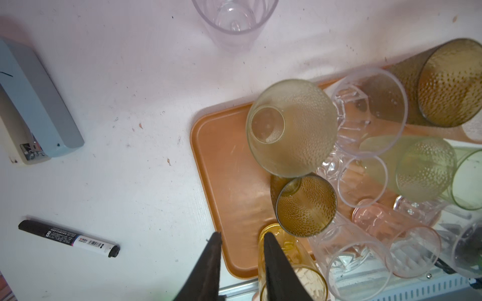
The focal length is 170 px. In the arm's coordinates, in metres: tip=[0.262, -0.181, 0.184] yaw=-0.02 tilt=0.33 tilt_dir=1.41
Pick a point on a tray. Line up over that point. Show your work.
Tray: at (216, 167)
Where the gripper would land: (235, 166)
Offset right in the image ≈ -0.028 m
Offset up in the image ≈ -0.001 m
Image right, in the arm's axes = (cos(yaw), sin(yaw)) = (cos(-0.02), sin(-0.02)) = (1.000, -0.020)
Image up, in the arm's axes = (-sin(yaw), cos(yaw)) = (0.020, 1.000)
Move = offset right * image right + offset up * image up = -0.028 * (1.000, -0.020) + (-0.001) * (0.020, 1.000) = (-0.028, 0.000) m
Target = tip + move = (0.262, -0.181) + (-0.028, 0.000) = (0.234, -0.181) m
Distance to move = sqrt((-0.028)^2 + 0.000^2) = 0.028 m
Lined up before the move (within 0.02 m)? 0.028 >= 0.02, so no
